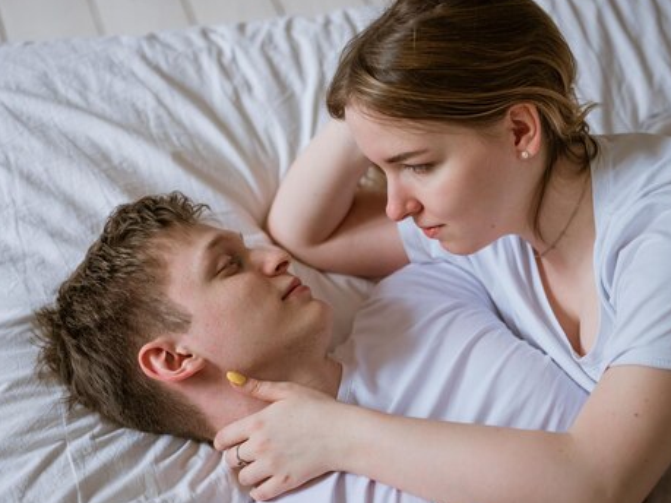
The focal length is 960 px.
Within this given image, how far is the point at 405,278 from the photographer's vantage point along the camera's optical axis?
4.62 ft

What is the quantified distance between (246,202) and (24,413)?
466 mm

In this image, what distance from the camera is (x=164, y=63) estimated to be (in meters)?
1.60

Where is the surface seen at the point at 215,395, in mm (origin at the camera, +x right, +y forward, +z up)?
(-149, 1202, -180)

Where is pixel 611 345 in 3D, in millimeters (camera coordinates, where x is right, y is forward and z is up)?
(307, 1067, -105)

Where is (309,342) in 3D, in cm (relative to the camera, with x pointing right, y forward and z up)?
(-3, 123, -12)

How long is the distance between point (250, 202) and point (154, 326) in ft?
1.12

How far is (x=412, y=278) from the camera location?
1.40 metres

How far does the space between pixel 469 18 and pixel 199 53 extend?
2.25ft

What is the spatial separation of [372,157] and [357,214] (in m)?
0.34

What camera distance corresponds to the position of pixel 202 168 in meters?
1.48

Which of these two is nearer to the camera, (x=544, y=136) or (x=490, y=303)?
(x=544, y=136)

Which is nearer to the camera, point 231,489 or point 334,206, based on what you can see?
point 231,489

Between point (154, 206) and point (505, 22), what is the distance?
20.5 inches

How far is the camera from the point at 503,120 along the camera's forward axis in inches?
42.7

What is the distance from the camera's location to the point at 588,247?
3.93 ft

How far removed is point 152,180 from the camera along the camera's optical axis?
145 cm

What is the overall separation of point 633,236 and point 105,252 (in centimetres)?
66

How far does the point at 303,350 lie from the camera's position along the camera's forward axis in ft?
4.04

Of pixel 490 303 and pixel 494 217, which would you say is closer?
pixel 494 217

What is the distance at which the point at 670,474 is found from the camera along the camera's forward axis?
3.70 feet
